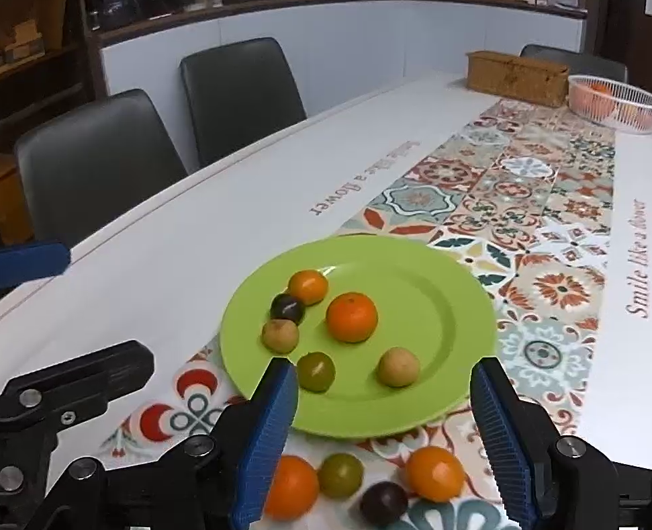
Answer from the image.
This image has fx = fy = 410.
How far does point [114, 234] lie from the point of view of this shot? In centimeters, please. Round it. From the viewpoint of this photo, point [114, 234] is 50 cm away.
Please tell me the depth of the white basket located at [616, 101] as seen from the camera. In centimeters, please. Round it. The white basket located at [616, 101] is at a depth of 67 cm.
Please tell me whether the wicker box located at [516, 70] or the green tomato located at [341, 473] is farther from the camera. Ranking the wicker box located at [516, 70] and the green tomato located at [341, 473] by depth, the farther comes out as the wicker box.
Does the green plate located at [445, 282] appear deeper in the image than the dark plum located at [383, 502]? yes
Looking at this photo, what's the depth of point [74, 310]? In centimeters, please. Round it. Relative to the camera, point [74, 310] sits at a depth of 39 cm.
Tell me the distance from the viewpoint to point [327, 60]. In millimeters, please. From the lens, point [327, 60] is about 1455 mm away.
